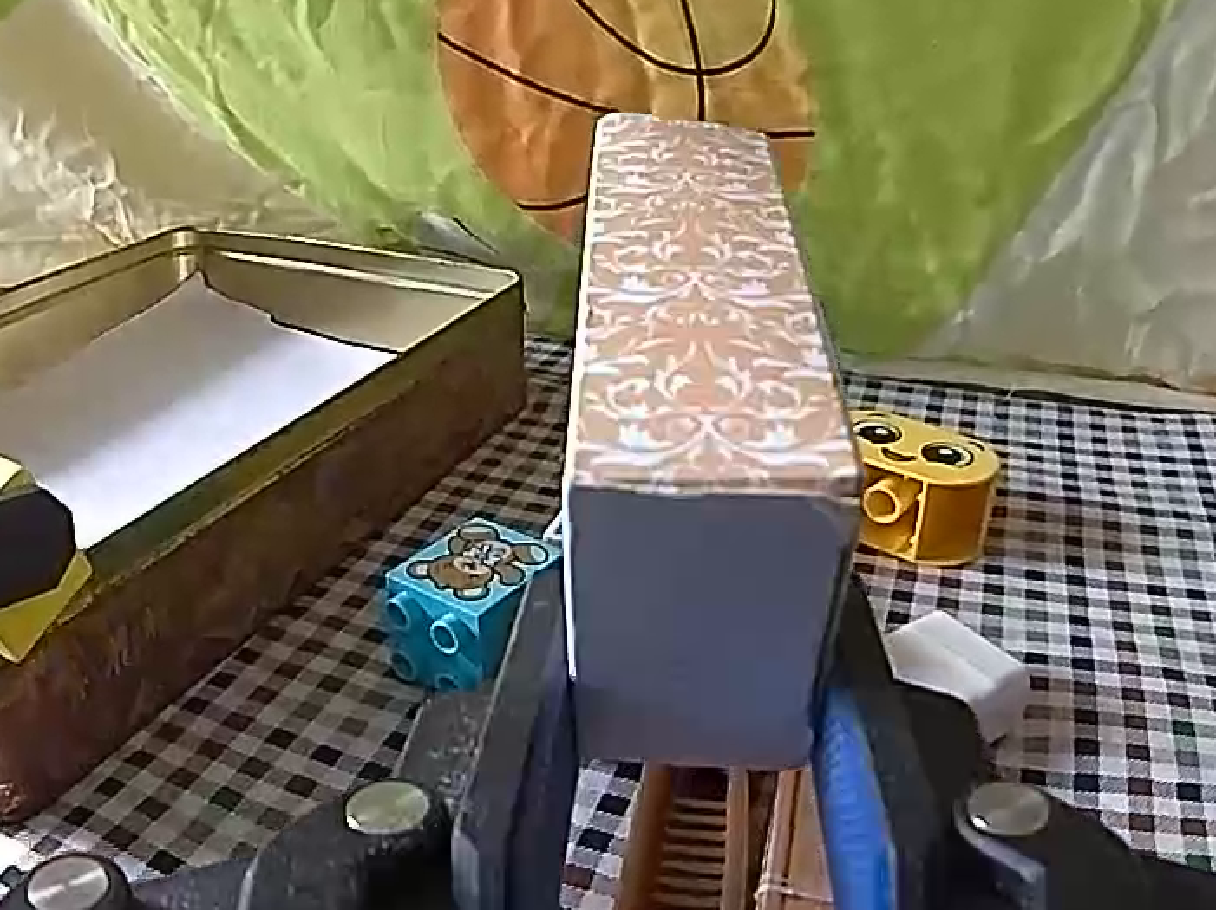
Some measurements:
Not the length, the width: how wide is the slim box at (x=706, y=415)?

0.024 m wide.

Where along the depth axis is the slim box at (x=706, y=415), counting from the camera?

Looks like 0.091 m.

